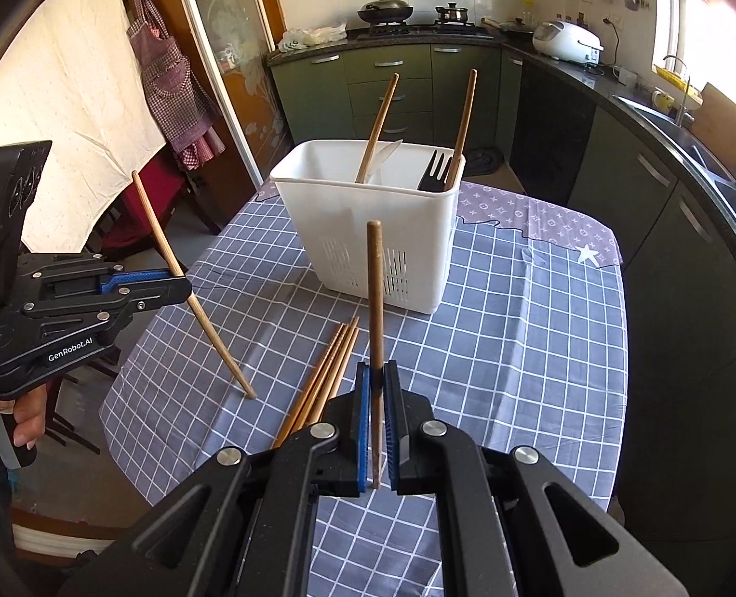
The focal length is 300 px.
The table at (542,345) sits 263 millimeters from the camera.
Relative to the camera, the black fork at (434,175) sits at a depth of 219 millimeters.
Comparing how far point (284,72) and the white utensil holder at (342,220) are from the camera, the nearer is the white utensil holder at (342,220).
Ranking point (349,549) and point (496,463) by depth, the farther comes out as point (349,549).
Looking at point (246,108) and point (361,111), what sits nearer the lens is point (246,108).
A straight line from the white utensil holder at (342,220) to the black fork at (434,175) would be 82 millimeters long.
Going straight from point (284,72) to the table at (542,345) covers 1738 millimeters.
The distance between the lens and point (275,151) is 1428 millimeters.
